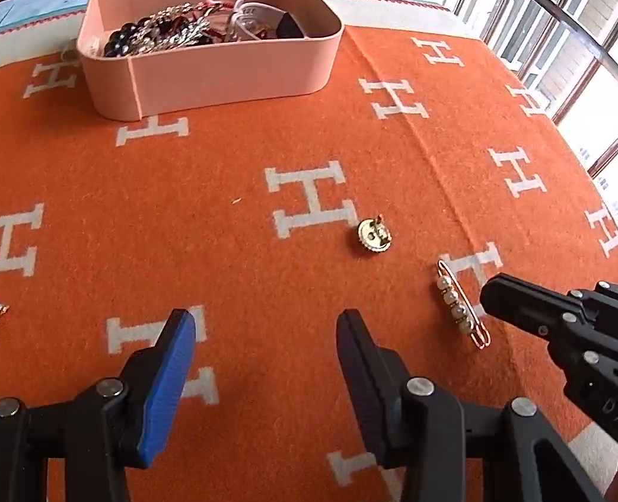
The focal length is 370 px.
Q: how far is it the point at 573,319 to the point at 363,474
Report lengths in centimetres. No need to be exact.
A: 11
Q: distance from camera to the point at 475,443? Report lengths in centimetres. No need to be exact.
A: 7
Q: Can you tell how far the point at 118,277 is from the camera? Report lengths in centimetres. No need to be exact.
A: 15
